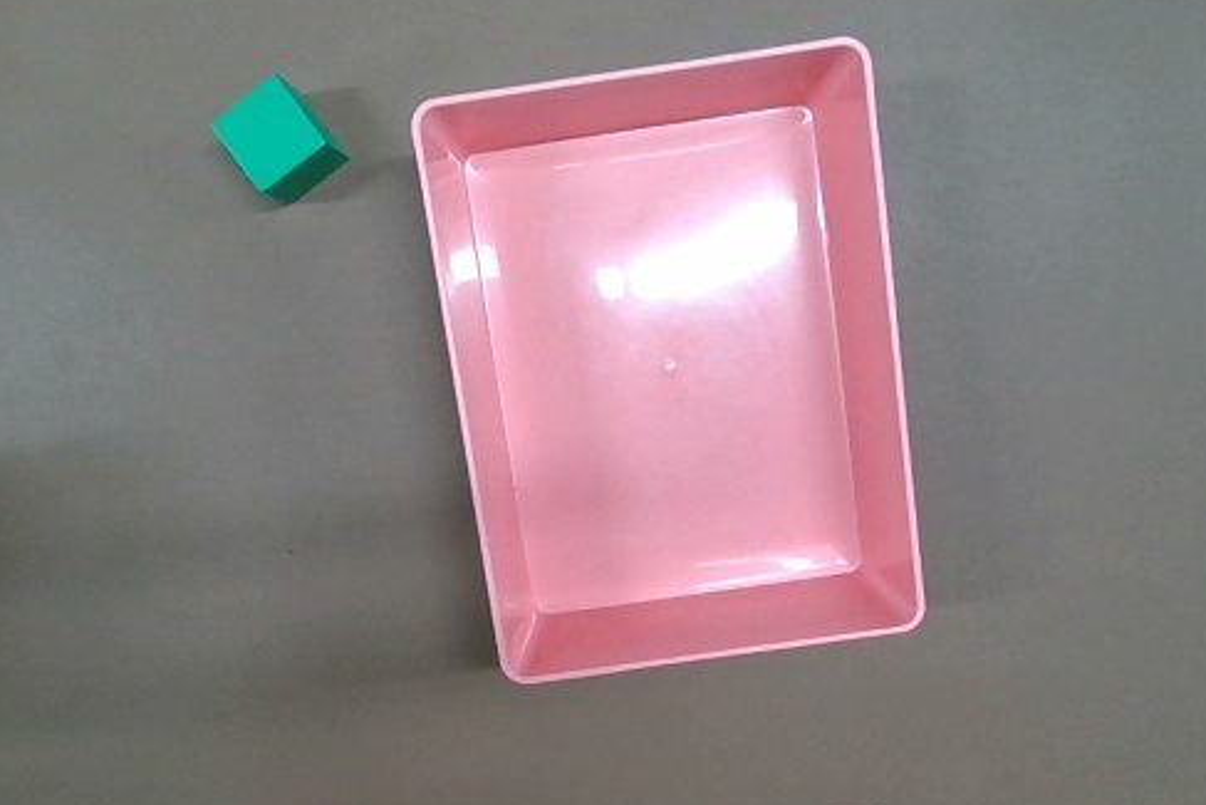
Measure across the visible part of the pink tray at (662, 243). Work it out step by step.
Physical span: about 32.1 cm
Opposite edges: (638, 71), (723, 652)
Span in pixels = sqrt((723 - 638)^2 + (652 - 71)^2) = 587 px
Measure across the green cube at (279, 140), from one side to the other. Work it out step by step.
Physical span: about 5.1 cm
Opposite edges: (244, 168), (314, 113)
Span in pixels = sqrt((314 - 244)^2 + (168 - 113)^2) = 89 px
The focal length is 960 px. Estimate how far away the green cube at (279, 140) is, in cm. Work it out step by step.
Distance from the camera = focal length * physical span / span in pixels = 960 * 5.1 / 89 = 55.0 cm
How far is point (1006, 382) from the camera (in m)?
0.610
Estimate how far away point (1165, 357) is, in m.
0.606
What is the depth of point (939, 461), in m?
0.619
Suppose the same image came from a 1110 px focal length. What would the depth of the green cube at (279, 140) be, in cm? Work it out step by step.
Distance from the camera = focal length * physical span / span in pixels = 1110 * 5.1 / 89 = 63.6 cm
